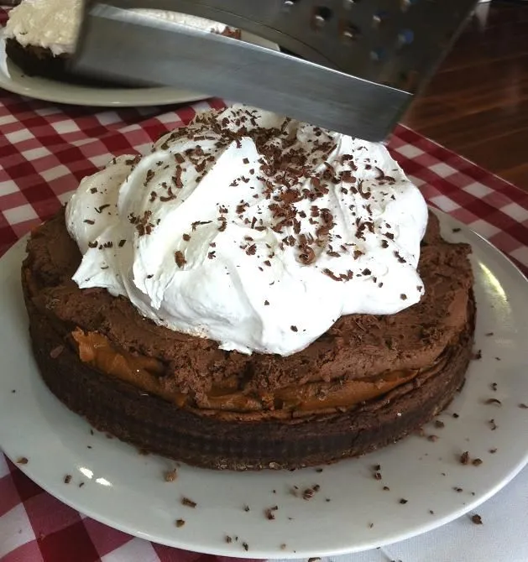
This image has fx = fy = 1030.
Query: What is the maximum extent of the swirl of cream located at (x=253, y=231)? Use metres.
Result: 0.184m
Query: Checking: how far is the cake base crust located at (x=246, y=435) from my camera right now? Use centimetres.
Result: 51.1cm
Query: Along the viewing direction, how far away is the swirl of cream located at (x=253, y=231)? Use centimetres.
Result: 52.8cm
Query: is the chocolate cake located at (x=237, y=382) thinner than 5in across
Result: no
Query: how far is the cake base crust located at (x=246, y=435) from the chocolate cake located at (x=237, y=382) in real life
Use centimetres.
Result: 2.7cm
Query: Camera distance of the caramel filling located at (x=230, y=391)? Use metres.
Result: 0.511m
